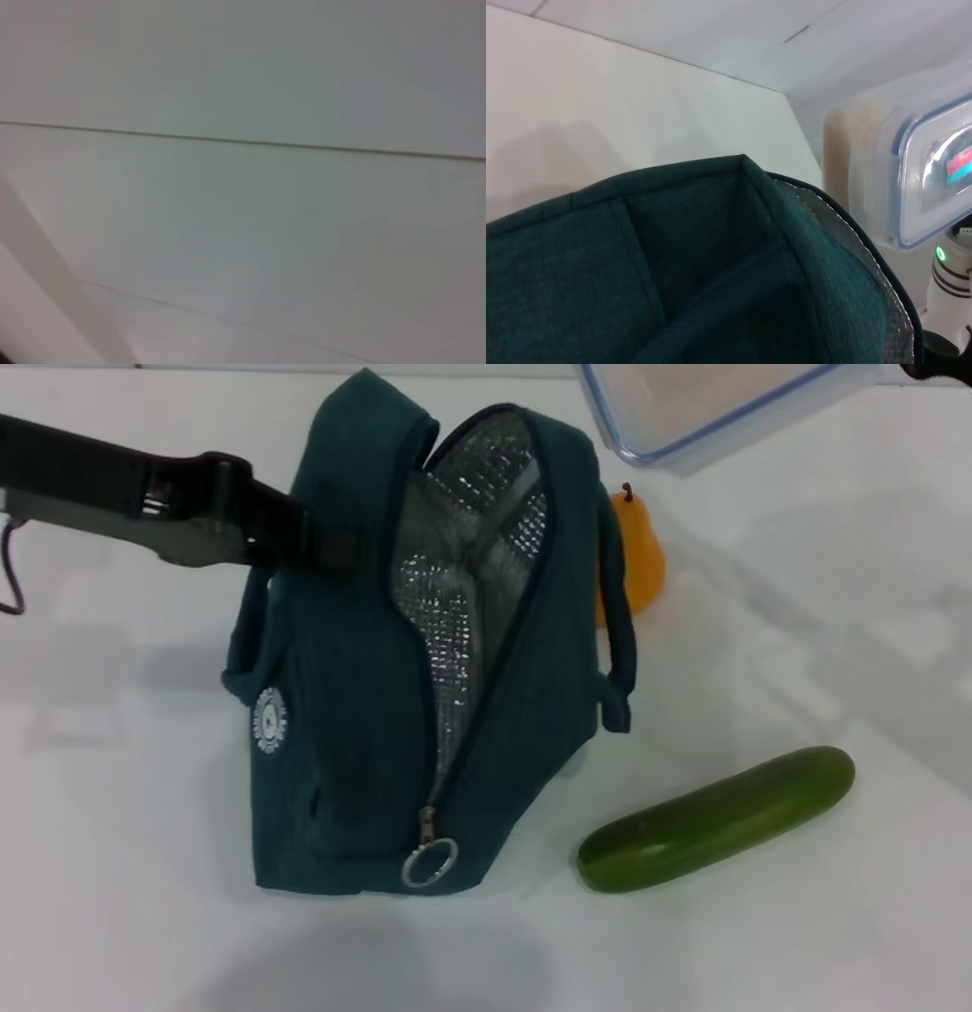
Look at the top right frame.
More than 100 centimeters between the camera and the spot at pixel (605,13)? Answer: No
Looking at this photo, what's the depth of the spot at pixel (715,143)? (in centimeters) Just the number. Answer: 64.1
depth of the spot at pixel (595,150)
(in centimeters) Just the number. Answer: 44.1
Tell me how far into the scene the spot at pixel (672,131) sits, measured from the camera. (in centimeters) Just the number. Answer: 56.8
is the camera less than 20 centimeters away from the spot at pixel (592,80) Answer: No
